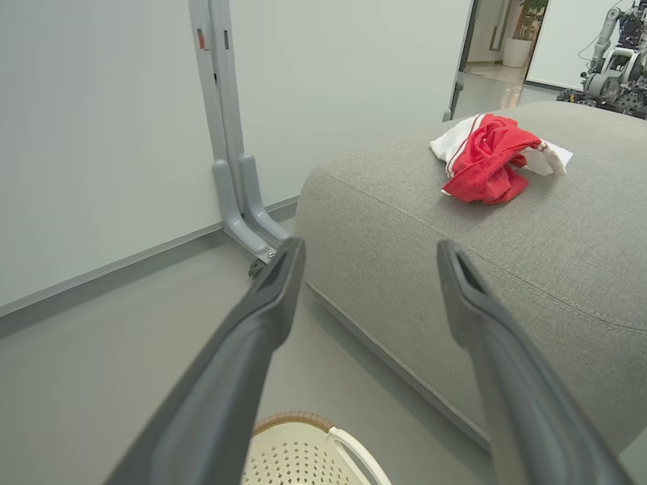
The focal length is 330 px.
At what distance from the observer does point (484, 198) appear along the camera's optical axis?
0.356m

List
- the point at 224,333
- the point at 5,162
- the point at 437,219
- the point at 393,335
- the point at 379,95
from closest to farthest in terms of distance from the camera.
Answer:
1. the point at 224,333
2. the point at 437,219
3. the point at 393,335
4. the point at 5,162
5. the point at 379,95

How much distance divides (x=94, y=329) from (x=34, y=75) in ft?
1.471

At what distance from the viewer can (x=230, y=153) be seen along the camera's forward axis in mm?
779

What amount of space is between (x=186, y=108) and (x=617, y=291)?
2.465 ft

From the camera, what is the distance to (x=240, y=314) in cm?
7.9

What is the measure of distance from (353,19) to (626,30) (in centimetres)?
220.3

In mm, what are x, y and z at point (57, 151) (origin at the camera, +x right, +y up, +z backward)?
(-438, 150, -574)

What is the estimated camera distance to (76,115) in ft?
1.864

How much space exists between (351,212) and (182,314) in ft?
1.446

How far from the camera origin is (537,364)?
6.1 centimetres

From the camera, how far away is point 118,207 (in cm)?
67.8

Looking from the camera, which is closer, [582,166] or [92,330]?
[582,166]

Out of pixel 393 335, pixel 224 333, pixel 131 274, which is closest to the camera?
pixel 224 333

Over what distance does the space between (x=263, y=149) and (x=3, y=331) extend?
632 mm

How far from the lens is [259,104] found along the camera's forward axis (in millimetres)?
774

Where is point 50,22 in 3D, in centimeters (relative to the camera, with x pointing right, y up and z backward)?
(-40.1, 32.3, -49.2)

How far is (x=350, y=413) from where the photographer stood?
539 millimetres

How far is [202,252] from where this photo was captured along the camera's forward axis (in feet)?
2.847

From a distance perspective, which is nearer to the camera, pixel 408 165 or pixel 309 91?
pixel 408 165

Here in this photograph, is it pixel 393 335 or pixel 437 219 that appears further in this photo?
pixel 393 335

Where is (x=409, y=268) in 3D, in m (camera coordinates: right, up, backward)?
(0.108, -0.033, -0.405)

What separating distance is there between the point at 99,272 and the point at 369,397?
1.924ft
